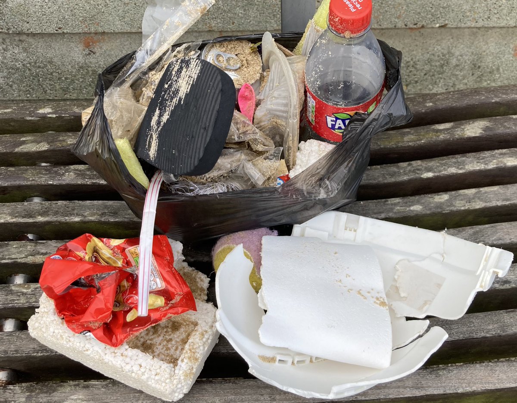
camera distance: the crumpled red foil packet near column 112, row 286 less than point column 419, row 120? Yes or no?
yes
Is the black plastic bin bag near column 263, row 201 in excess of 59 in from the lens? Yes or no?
no
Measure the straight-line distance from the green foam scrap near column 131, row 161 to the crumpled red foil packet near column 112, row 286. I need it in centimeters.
around 11.4 cm
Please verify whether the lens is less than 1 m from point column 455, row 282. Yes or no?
yes
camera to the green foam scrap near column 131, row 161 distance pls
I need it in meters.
around 0.623 m
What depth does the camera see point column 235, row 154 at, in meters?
around 0.670 m
